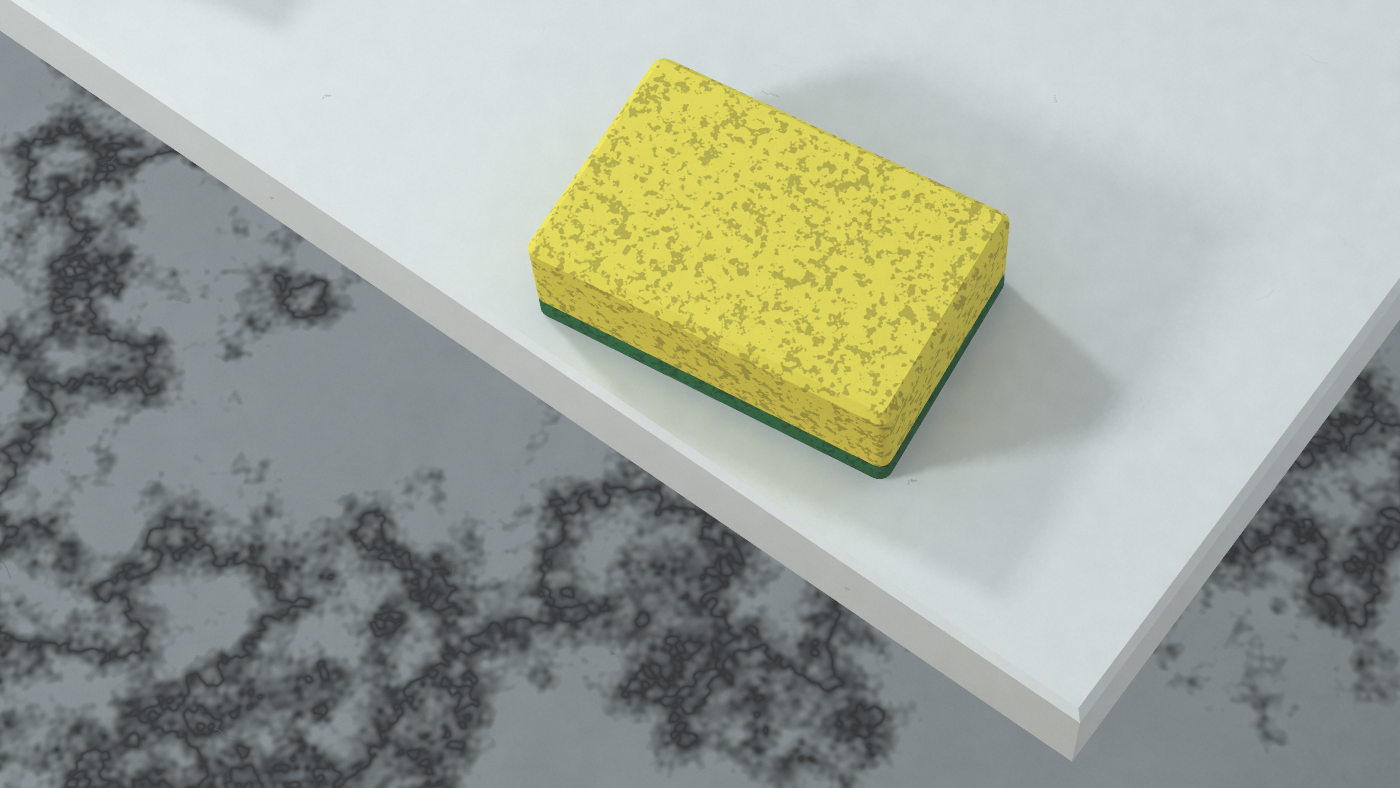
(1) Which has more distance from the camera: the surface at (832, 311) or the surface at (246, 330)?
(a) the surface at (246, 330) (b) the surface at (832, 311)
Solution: (a)
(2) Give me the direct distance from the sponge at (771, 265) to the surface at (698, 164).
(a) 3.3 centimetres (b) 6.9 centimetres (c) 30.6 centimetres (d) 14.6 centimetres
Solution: (a)
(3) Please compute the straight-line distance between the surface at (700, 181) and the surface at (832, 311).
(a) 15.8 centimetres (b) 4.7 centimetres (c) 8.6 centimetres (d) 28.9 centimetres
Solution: (b)
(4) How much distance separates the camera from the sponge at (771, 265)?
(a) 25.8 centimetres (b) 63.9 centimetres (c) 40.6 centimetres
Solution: (b)
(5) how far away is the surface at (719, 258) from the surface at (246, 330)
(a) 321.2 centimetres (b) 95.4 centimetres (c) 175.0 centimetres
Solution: (b)
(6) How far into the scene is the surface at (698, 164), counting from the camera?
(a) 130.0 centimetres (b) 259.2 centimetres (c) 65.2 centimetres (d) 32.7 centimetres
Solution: (c)
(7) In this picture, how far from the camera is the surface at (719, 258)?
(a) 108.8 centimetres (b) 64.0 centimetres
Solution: (b)
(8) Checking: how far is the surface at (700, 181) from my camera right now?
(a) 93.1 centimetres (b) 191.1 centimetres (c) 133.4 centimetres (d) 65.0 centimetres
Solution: (d)
